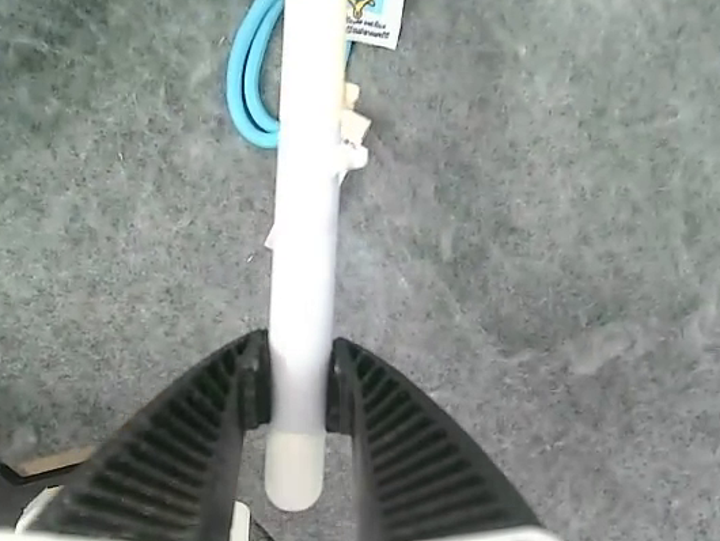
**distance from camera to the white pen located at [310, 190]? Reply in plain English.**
12.3 centimeters, roughly.

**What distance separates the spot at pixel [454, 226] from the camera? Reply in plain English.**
25.1 centimeters or so.

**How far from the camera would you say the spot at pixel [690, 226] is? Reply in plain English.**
26.6 centimeters or so.

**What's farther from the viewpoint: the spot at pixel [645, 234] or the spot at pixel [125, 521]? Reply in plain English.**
The spot at pixel [645, 234], by depth.

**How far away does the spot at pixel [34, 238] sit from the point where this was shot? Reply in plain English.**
About 23.0 centimeters.

